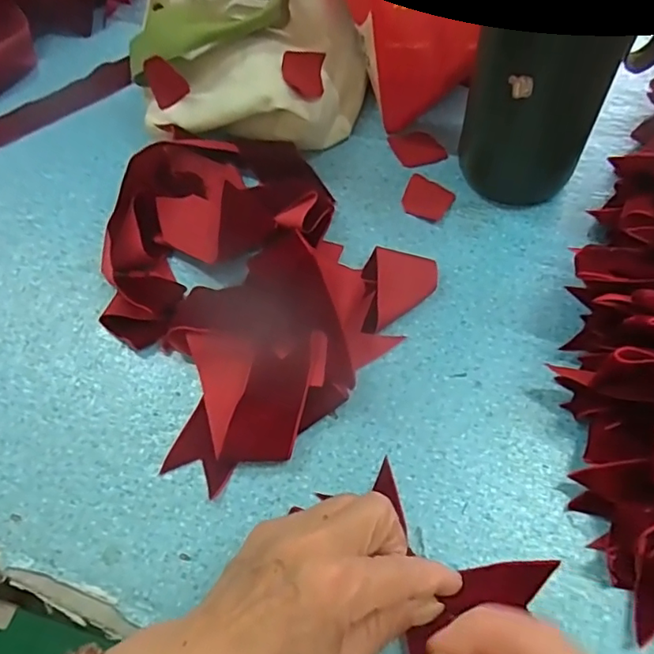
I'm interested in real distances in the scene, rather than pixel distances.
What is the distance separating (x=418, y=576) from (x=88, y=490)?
0.619 feet

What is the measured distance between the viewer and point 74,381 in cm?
35.4

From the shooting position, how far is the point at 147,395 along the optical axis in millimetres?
347

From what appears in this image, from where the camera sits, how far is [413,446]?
320 mm

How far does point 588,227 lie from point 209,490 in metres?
0.30

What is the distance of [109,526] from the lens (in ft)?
1.01

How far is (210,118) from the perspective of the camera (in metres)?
0.42

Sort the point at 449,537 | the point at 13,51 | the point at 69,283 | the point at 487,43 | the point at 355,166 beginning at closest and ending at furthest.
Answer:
the point at 449,537 → the point at 487,43 → the point at 69,283 → the point at 355,166 → the point at 13,51

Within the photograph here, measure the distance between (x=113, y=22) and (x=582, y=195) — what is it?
1.510ft

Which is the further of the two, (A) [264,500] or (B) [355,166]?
(B) [355,166]

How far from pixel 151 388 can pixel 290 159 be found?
193mm

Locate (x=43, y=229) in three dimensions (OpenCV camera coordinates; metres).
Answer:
(-0.212, -0.073, 0.421)

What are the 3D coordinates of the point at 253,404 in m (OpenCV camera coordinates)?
(-0.042, 0.044, 0.319)

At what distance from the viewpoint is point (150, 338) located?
362 mm

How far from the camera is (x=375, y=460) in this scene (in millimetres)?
318

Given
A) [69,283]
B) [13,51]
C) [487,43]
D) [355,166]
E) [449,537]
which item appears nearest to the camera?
[449,537]

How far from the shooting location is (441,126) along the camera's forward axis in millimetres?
446

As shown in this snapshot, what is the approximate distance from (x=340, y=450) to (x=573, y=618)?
5.53 inches

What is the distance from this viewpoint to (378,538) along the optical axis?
260 millimetres

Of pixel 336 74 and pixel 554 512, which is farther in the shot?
pixel 336 74

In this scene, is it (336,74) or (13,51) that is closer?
(336,74)

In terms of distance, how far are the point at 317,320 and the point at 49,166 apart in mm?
278

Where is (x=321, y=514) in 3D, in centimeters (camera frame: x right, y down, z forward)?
(-0.3, 8.8, 26.5)
